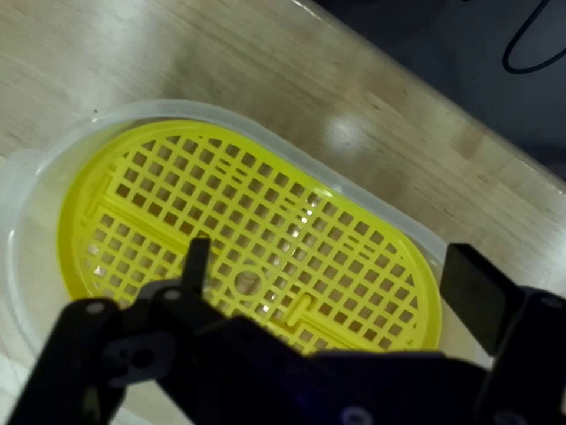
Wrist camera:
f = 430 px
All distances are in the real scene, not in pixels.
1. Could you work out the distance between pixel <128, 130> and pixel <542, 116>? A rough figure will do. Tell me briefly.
Around 131 centimeters.
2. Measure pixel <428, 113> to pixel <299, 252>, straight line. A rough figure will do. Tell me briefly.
Around 11 centimeters, point to point.
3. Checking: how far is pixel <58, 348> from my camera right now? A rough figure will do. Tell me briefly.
It's 9 centimeters away.
